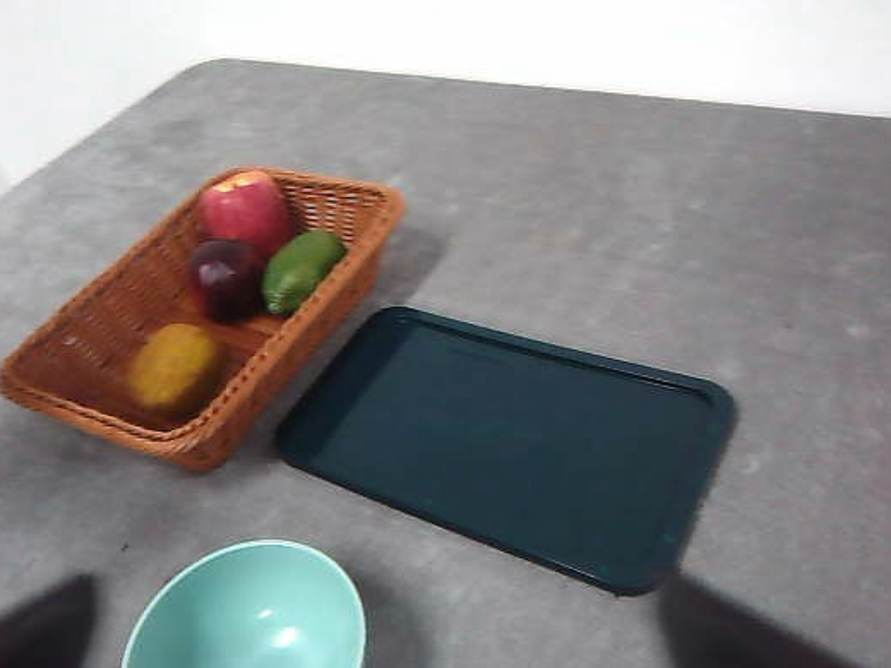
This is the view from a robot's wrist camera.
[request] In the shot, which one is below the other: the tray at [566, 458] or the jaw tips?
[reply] In the shot, the jaw tips are below the tray at [566, 458].
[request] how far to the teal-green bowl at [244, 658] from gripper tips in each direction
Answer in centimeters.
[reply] That's 7.2 cm to the left, 20.5 cm down and 23.7 cm forward.
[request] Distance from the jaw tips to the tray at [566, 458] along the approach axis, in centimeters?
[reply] About 32.5 cm.
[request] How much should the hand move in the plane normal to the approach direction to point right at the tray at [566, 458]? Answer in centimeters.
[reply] Aligning the claw with the tray at [566, 458] in the gripper frame takes 11.6 cm to the right and 12.7 cm down.
